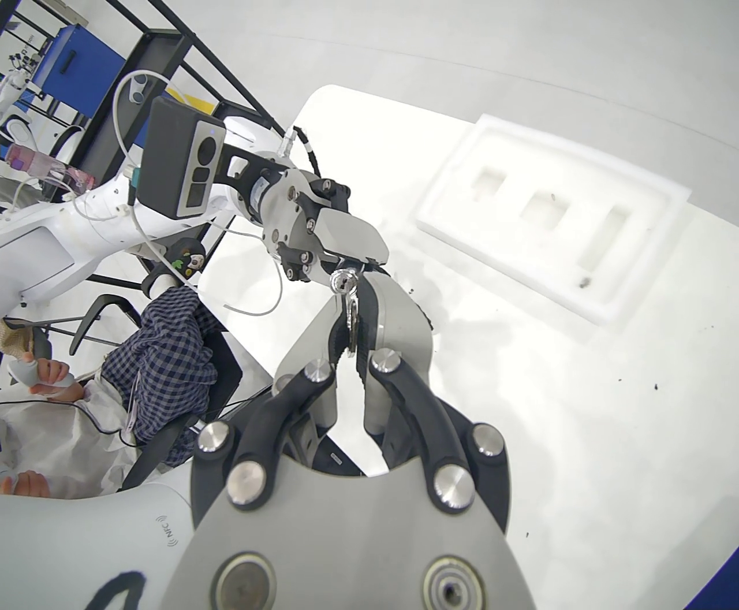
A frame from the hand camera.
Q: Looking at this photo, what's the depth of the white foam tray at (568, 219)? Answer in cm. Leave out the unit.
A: 37.4
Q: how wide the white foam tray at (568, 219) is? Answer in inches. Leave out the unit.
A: 8.5
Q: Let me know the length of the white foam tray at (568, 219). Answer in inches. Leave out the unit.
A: 12.6
